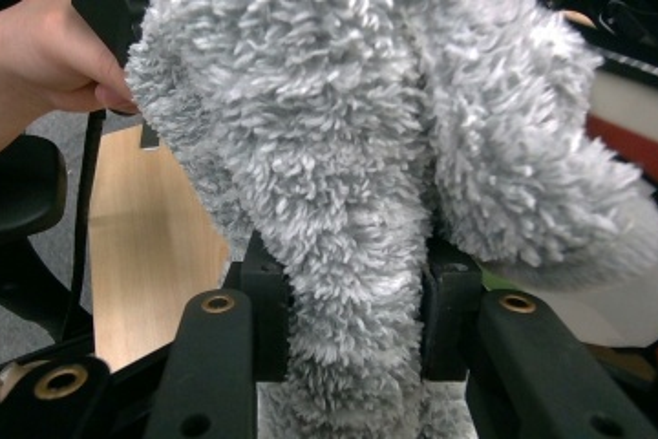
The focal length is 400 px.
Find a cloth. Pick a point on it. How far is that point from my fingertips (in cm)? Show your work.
Where the fingertips would meet: at (343, 242), depth ≈ 11.2 cm
Cloth: at (355, 117), depth ≈ 7.0 cm
Ahead = object depth - fingertip depth = 7.0 - 11.2 = -4.2 cm
Right of the fingertips ≈ -0.1 cm
Down from the fingertips ≈ -2.4 cm
Distance = sqrt(ahead^2 + right^2 + down^2) = sqrt((-4.2)^2 + (-0.1)^2 + (-2.4)^2) = 4.8 cm
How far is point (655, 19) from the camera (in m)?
1.215
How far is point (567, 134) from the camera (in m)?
0.067
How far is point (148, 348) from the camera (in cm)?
33.9
